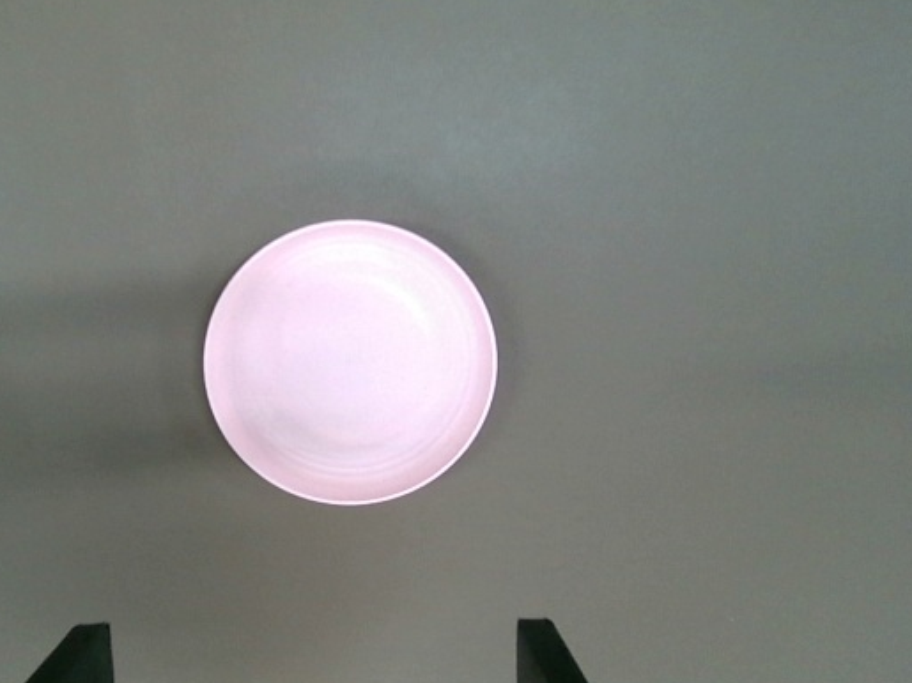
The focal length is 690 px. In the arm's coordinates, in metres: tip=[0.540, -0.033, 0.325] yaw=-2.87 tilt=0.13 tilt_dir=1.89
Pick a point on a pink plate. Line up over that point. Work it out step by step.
Pink plate: pixel (349, 361)
Where the gripper would land: (337, 354)
Error right in the picture ~ 0.009 m
Error up in the picture ~ -0.006 m
Picture right, in the arm's axes = (cos(yaw), sin(yaw)) = (cos(-2.87), sin(-2.87)) = (-0.963, -0.268)
Picture up, in the arm's axes = (-sin(yaw), cos(yaw)) = (0.268, -0.963)
Move = error right * picture right + error up * picture up = 0.009 * (-0.963, -0.268) + (-0.006) * (0.268, -0.963) = (-0.010, 0.003) m
Target = tip + move = (0.540, -0.033) + (-0.010, 0.003) = (0.530, -0.030) m
Distance to move = sqrt((-0.010)**2 + 0.003**2) = 0.010 m
Lined up before moving (within 0.02 m)? 0.010 < 0.02, so yes
